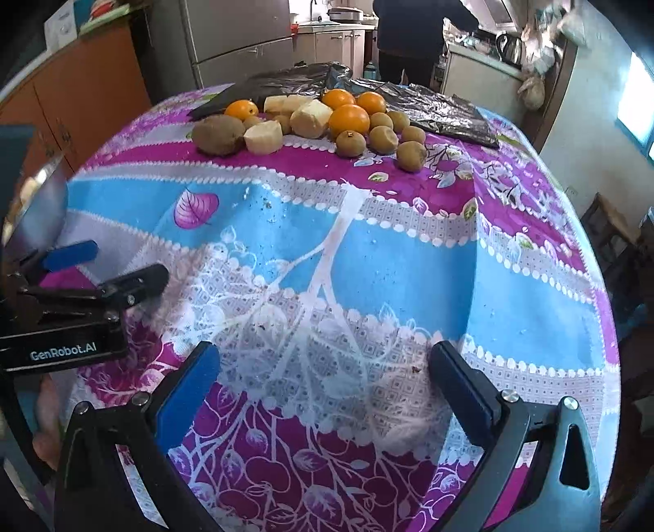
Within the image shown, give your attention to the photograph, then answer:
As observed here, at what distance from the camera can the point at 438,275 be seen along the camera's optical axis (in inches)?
5.17

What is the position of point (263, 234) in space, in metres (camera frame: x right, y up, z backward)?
(-0.038, 0.023, -0.148)

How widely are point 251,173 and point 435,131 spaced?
205mm

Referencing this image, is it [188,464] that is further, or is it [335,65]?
[335,65]

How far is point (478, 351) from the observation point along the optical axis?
102 mm

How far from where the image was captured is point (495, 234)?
0.142 metres

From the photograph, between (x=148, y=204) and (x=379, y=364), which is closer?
(x=379, y=364)

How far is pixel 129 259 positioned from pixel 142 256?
0.014m

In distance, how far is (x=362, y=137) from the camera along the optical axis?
18.6 cm

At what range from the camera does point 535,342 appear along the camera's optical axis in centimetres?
10.6

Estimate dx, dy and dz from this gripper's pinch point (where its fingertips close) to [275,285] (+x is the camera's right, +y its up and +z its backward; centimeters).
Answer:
(-2.8, 3.0, -0.1)

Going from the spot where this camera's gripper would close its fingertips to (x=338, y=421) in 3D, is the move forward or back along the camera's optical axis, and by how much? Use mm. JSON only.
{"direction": "back", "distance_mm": 34}

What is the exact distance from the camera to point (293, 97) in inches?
8.59

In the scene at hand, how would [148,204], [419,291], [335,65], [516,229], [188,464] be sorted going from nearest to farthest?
1. [188,464]
2. [419,291]
3. [516,229]
4. [148,204]
5. [335,65]

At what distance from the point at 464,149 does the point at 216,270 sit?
250 mm

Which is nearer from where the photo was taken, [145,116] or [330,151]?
[330,151]

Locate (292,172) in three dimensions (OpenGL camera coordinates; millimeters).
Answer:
(-27, 80, -187)

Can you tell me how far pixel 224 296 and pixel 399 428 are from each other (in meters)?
0.106

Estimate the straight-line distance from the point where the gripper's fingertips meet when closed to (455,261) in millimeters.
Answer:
86

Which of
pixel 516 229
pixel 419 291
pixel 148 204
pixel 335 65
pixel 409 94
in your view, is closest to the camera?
pixel 419 291

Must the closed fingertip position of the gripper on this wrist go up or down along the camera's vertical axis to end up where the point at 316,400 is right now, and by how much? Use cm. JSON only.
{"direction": "down", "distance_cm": 2.0}

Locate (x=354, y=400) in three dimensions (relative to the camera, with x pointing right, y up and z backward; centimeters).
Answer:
(1.2, -5.6, -10.0)

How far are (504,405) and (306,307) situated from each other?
0.321ft

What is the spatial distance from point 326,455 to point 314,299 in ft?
0.250

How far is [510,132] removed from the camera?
0.270 metres

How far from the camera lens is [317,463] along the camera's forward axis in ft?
0.276

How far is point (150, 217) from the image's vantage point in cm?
16.8
